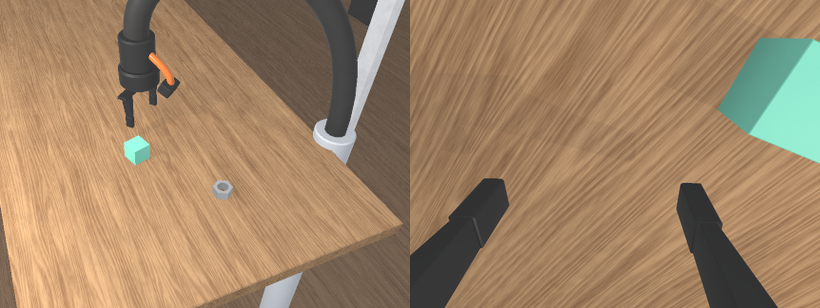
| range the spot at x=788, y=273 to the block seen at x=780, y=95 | 0.15 m. |
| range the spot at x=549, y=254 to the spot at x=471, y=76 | 0.13 m. |
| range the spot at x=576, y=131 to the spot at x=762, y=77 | 0.09 m. |
